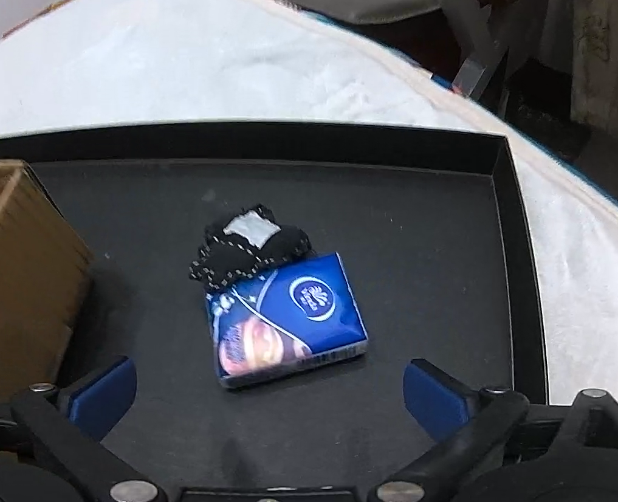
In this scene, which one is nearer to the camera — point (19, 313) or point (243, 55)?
point (19, 313)

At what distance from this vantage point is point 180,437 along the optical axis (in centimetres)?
20.0

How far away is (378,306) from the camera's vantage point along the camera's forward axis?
9.27 inches

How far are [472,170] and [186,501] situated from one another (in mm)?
276

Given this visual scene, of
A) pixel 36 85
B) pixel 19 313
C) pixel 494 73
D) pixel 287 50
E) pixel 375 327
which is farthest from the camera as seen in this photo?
pixel 494 73

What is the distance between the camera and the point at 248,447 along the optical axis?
19.6 centimetres

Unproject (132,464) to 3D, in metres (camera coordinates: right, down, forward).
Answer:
(-0.084, 0.105, 0.191)

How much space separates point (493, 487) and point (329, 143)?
0.254 meters

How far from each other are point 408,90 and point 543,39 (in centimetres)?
56.1

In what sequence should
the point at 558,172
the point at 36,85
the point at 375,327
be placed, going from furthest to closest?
the point at 36,85
the point at 558,172
the point at 375,327

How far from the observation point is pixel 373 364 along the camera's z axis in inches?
8.53

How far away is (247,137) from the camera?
0.291 m

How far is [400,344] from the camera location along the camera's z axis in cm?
22.1

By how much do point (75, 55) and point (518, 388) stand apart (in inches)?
22.41

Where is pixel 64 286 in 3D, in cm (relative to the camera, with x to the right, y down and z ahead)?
(-12.8, 1.9, 21.3)

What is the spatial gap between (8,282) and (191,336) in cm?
10.0

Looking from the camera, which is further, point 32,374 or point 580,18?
point 580,18

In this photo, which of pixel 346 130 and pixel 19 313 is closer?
pixel 19 313

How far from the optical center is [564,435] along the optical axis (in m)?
0.070

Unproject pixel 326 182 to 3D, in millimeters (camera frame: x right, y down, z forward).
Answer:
(12, -44, 289)

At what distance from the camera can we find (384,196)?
279mm

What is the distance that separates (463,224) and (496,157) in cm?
5.3

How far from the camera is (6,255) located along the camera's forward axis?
6.74 inches
